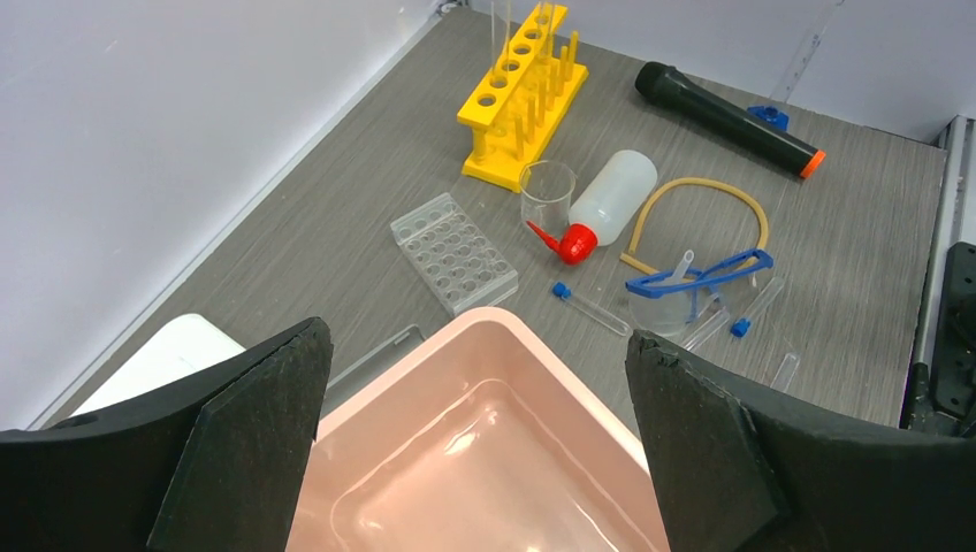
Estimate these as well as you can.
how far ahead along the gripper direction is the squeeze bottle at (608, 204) 30.9 cm
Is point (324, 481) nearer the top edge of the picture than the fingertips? no
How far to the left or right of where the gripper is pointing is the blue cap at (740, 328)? right 25.1 cm
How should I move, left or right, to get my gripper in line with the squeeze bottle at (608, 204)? right
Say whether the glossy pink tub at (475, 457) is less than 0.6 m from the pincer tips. yes
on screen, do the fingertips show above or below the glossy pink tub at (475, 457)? above
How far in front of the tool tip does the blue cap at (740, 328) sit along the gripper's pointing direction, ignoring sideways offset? 19.1 cm
